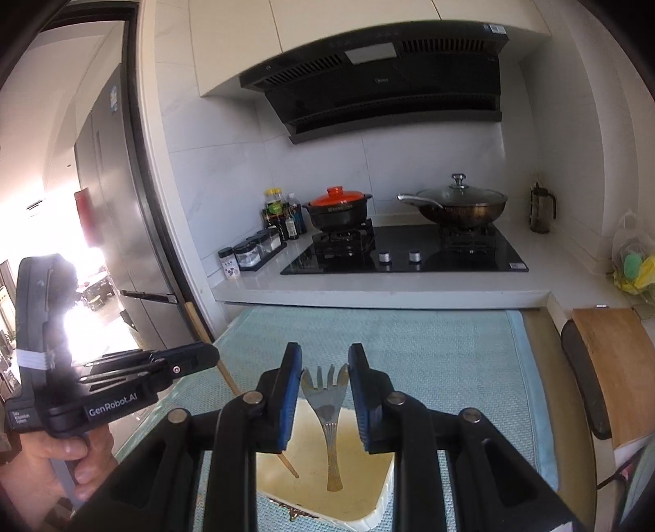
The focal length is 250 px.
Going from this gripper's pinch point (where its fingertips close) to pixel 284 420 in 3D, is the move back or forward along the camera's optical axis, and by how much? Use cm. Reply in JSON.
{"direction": "back", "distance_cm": 5.8}

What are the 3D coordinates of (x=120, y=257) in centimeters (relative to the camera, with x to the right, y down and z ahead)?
(-103.6, -13.3, 97.0)

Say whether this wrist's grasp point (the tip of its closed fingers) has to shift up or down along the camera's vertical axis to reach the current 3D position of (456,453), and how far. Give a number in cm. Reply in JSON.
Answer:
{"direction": "down", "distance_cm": 1.7}

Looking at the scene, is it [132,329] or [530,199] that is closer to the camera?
[530,199]

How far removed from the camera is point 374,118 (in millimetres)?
792

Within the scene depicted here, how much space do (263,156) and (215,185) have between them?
0.369 m

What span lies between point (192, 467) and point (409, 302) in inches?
22.61

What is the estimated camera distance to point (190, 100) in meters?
0.643

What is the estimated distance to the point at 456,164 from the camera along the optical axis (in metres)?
0.835

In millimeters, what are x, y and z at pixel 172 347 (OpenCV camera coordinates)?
(-801, 337, 1135)

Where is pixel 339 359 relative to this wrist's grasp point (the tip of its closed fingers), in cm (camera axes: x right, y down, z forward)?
(3.2, 11.9, 37.2)

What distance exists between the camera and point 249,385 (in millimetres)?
479

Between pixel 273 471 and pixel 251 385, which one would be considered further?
pixel 251 385

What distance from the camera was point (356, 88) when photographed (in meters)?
0.691

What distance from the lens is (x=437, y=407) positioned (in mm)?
345

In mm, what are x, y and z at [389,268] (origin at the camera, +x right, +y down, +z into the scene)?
(181, -42, 674)

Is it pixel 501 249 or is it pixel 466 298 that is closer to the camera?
pixel 466 298

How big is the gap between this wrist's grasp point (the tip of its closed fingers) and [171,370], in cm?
11.9

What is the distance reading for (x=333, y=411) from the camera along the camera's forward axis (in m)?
0.105

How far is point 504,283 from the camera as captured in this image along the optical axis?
0.490 metres

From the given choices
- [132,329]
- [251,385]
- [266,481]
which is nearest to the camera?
[266,481]

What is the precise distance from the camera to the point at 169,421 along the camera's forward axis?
2.40 inches

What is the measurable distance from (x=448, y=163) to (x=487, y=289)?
24.60 inches

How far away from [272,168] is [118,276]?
1.076 m

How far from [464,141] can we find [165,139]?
108.9cm

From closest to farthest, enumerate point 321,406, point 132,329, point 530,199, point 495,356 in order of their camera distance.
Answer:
point 321,406 → point 495,356 → point 530,199 → point 132,329

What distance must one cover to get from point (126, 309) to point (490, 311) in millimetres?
1874
